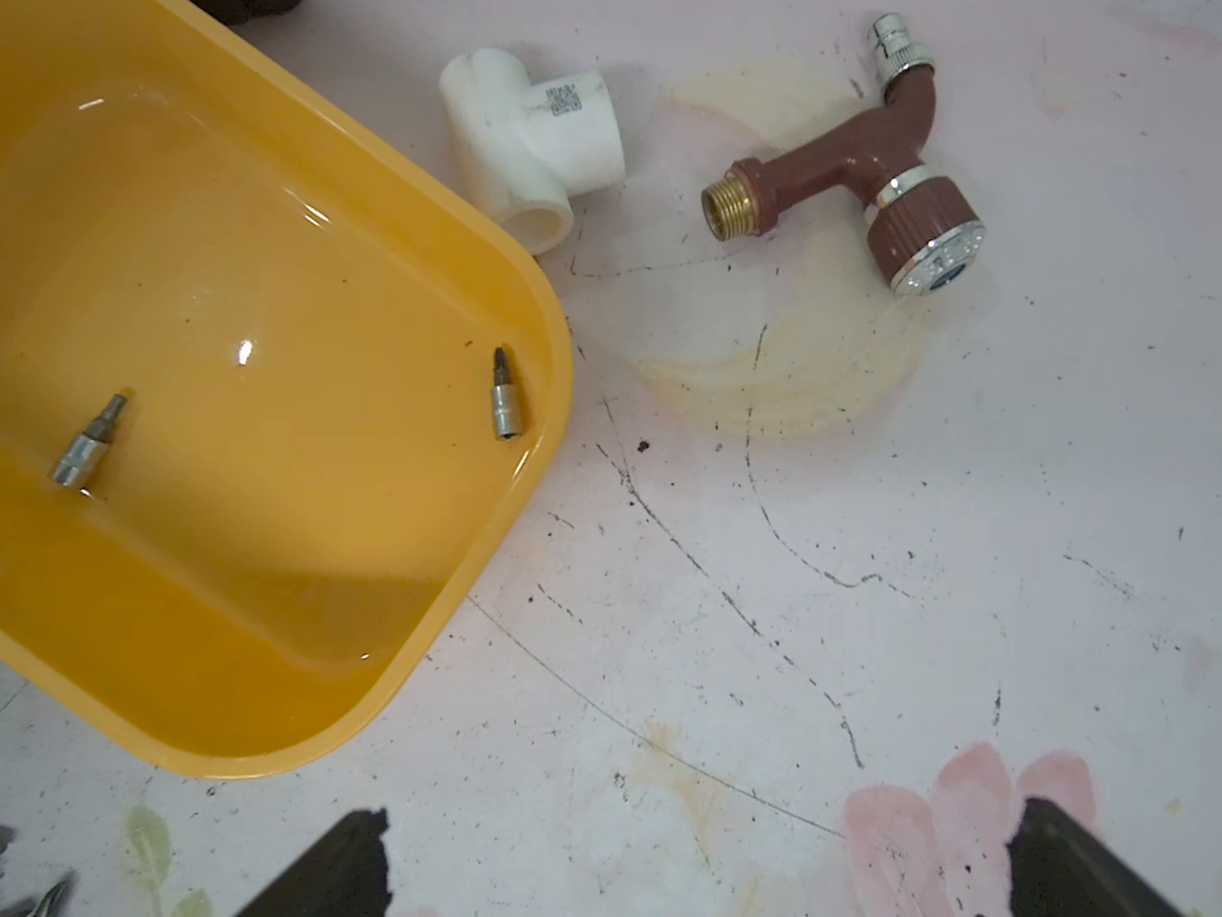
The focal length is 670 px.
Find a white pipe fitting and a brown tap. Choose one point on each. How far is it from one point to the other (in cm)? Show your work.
White pipe fitting: at (539, 143), depth ≈ 23.4 cm
Brown tap: at (929, 230), depth ≈ 24.1 cm
Gap across the image ≈ 14.2 cm
Depth gap = 24.1 − 23.4 = 0.7 cm
Straight-line distance = √(gap across the image² + depth gap²) = √(14.2² + 0.7²) = 14.2 cm
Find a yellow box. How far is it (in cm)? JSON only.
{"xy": [65, 209], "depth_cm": 24.8}
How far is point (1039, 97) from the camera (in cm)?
29.4
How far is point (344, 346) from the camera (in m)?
0.252
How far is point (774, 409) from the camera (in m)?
0.266
